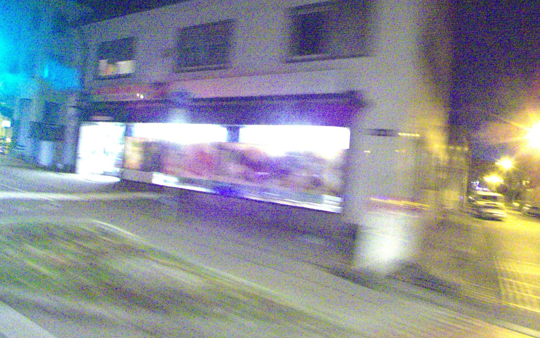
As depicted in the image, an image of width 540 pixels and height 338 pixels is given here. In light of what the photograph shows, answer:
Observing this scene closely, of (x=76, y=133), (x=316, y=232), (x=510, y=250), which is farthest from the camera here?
(x=76, y=133)

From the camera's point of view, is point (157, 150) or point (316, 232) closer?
point (316, 232)

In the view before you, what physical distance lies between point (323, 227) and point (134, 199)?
566 centimetres

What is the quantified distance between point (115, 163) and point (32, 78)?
10965 mm

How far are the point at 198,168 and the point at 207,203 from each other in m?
1.25

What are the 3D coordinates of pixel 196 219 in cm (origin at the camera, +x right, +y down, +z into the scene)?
(-184, 122, 859)

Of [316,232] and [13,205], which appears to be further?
[316,232]

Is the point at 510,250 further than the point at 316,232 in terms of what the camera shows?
Yes

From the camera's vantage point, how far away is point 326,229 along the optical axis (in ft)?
30.2

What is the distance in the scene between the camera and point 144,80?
46.0ft

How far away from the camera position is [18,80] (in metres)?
22.3

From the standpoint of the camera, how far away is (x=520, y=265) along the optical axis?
8784 mm

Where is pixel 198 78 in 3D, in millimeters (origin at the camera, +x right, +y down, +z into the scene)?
(-2605, -3173, 12498)

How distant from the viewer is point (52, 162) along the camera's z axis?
18.0 meters

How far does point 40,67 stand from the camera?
2196 centimetres

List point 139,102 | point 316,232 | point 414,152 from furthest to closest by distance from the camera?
point 139,102, point 414,152, point 316,232

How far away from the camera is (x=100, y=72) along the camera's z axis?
15843 mm

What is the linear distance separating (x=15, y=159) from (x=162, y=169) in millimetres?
12633

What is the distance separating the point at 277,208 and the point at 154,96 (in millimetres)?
6205

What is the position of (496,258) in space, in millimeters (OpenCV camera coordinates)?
(6122, 2342, 9318)

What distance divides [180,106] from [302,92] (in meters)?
3.31

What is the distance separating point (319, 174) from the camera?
9425 millimetres

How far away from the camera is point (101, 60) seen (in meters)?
15.8
